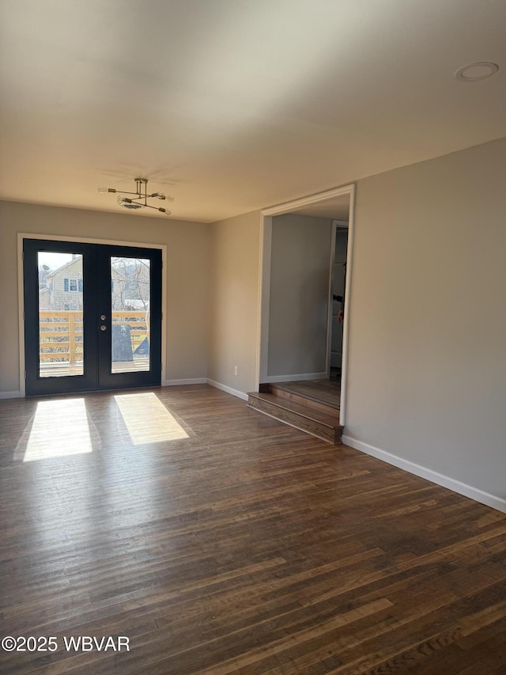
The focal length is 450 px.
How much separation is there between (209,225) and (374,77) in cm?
518

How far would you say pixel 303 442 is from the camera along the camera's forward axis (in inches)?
181

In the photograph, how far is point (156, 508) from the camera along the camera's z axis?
10.1 feet

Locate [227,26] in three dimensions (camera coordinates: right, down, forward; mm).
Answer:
(-109, -1313, 1918)

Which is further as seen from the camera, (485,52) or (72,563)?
(72,563)

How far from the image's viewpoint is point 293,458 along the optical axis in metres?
4.14

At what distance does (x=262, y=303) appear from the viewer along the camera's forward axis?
593cm

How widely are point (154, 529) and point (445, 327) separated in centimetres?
258

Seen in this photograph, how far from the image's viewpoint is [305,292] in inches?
249

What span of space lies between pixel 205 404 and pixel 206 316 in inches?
73.6

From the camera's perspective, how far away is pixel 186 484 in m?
3.48

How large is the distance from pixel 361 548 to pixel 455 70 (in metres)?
2.61

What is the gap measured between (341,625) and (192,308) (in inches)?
225

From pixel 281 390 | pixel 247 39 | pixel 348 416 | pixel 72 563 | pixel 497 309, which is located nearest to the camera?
pixel 247 39

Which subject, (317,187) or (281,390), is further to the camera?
(281,390)

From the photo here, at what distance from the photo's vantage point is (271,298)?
19.8 ft

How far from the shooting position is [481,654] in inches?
74.7

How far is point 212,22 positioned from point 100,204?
444 centimetres

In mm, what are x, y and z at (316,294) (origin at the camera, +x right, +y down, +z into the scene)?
(902, -605, 6430)

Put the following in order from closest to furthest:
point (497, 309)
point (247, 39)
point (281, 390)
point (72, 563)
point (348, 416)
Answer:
point (247, 39)
point (72, 563)
point (497, 309)
point (348, 416)
point (281, 390)

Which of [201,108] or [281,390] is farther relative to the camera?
[281,390]

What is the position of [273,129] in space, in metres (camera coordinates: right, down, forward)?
(0.14, -1.41, 3.08)

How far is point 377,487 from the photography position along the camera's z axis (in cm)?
355
